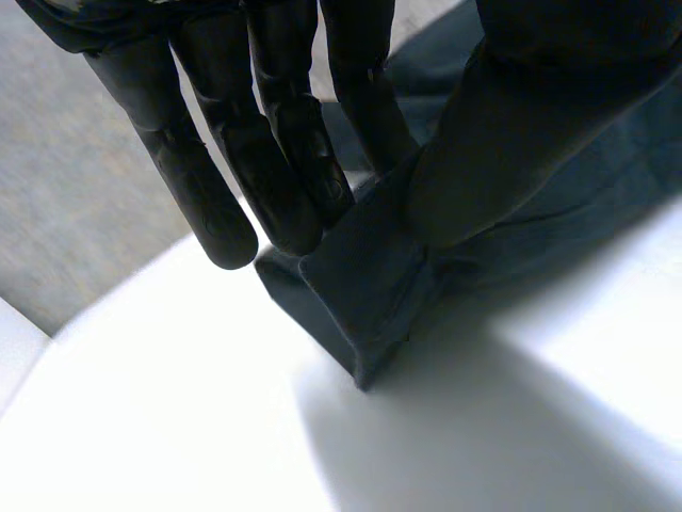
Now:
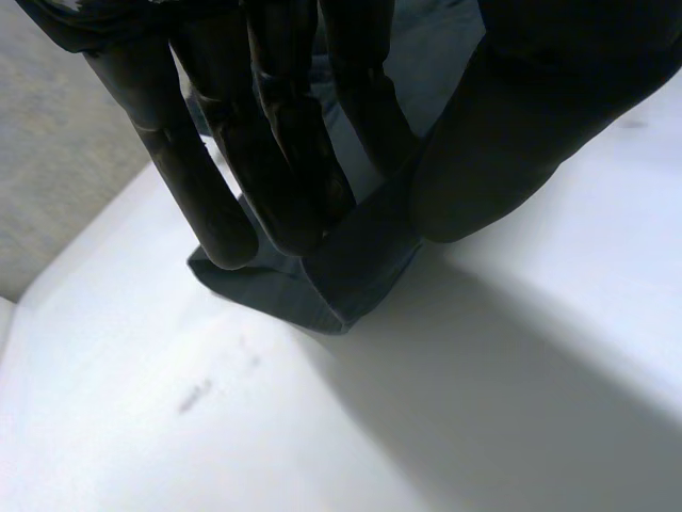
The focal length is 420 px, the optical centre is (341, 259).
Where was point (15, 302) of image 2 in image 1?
[50, 336]
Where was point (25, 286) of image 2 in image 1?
[64, 321]
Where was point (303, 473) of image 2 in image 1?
out of view
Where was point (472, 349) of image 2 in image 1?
out of view
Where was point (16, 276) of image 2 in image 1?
[60, 309]
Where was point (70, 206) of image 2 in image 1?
[128, 247]
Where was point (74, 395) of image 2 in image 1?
[52, 481]
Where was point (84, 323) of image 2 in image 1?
[99, 383]
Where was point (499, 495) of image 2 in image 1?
out of view
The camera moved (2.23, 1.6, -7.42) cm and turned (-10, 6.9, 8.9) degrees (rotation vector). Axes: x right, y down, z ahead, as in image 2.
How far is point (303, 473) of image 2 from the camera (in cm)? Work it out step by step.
Same point in image 1: out of view, so can't triangulate
Estimated depth ≈ 18.2 cm
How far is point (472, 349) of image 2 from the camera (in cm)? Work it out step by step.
Same point in image 1: out of view, so can't triangulate
Estimated depth ≈ 17.6 cm
